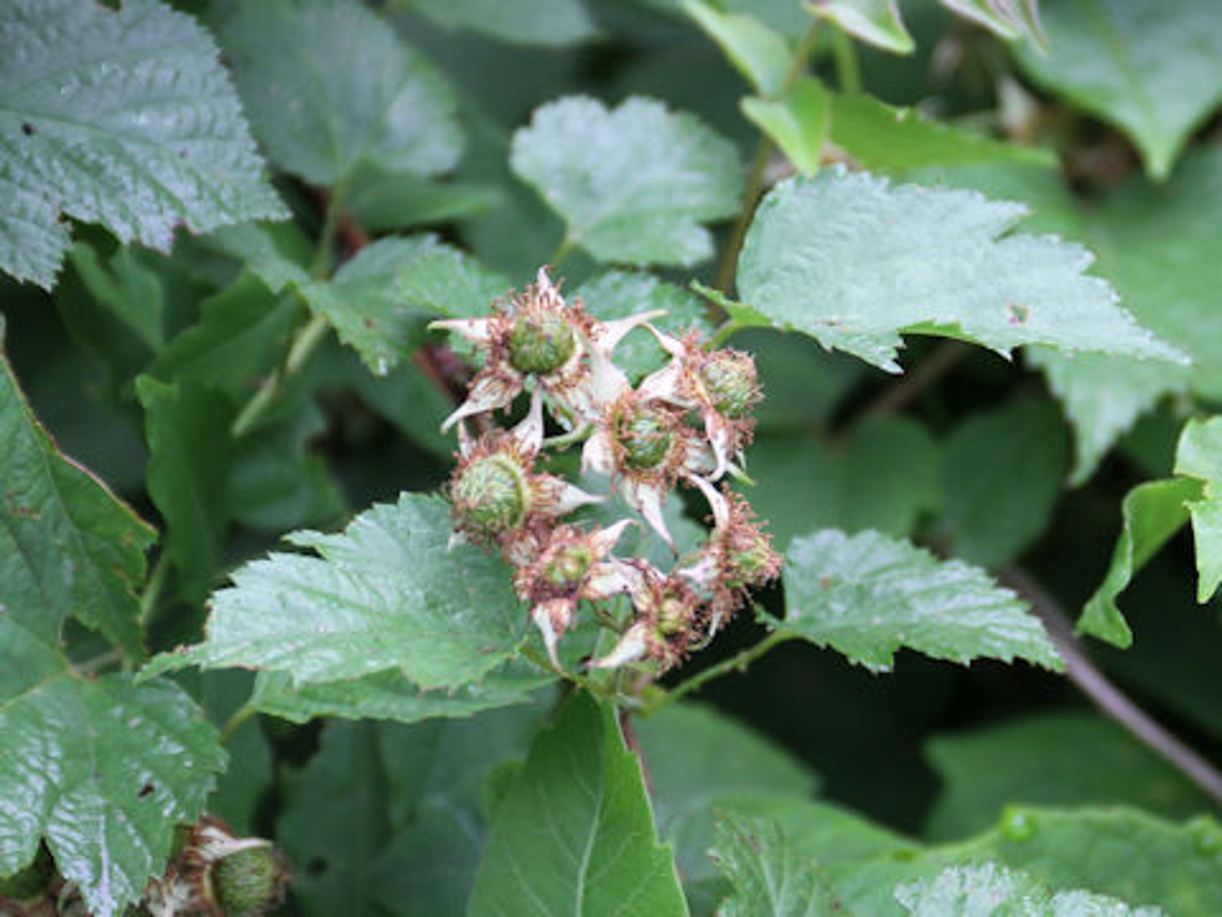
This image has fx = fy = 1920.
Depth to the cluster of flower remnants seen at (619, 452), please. approx. 230mm
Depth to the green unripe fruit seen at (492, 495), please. approx. 226mm
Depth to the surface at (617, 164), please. approx. 300mm
